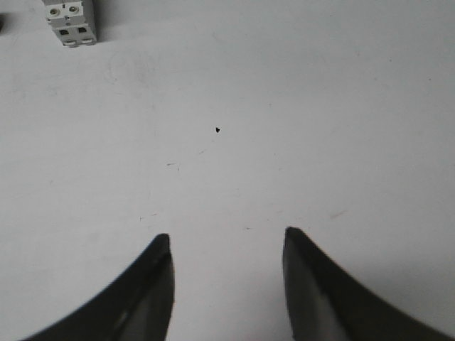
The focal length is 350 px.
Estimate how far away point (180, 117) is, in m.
0.353
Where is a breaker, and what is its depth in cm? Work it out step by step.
Position in the image: (70, 20)
Edges: (49, 25), (95, 18)
Size in the image = √((95 - 49)² + (25 - 18)²) = 47 px
Physical size ≈ 4.7 cm
Depth = focal length · physical size / size in the image = 350 · 4.7 / 47 = 35.0 cm
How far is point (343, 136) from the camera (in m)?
0.354
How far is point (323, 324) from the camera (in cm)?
7.4
